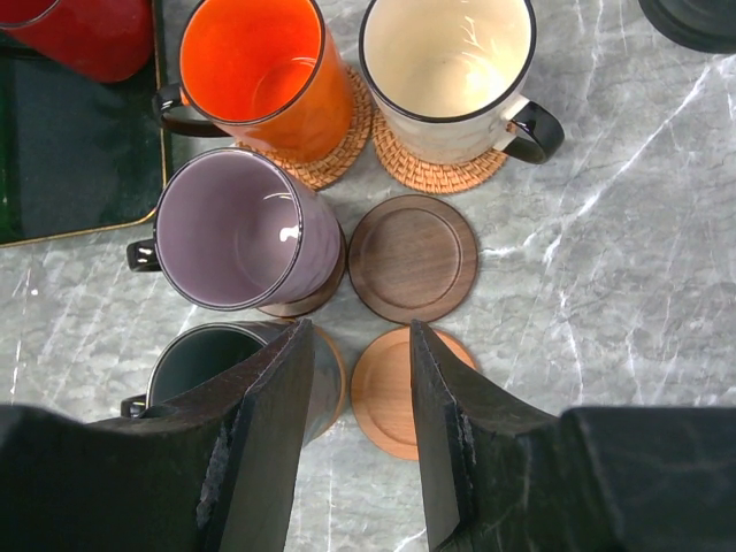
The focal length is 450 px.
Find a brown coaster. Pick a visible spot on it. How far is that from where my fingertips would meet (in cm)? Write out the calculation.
Where the fingertips would meet: pixel (360, 330), depth ~ 14.9 cm
Brown coaster: pixel (412, 253), depth ~ 31.1 cm
Forward = object depth - fingertip depth = 31.1 - 14.9 = 16.2 cm
Right of the fingertips ~ 3.0 cm
Down from the fingertips ~ -3.2 cm
Distance = sqrt(forward**2 + right**2 + down**2) = sqrt(16.2**2 + 3.0**2 + (-3.2)**2) = 16.8 cm
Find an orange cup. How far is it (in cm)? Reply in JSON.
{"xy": [261, 68], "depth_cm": 32.1}
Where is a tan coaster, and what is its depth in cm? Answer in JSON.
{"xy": [320, 173], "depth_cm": 32.8}
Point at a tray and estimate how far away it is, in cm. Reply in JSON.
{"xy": [85, 152], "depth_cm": 37.3}
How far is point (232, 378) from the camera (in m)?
0.094
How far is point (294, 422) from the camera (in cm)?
11.7
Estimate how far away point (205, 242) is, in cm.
28.8
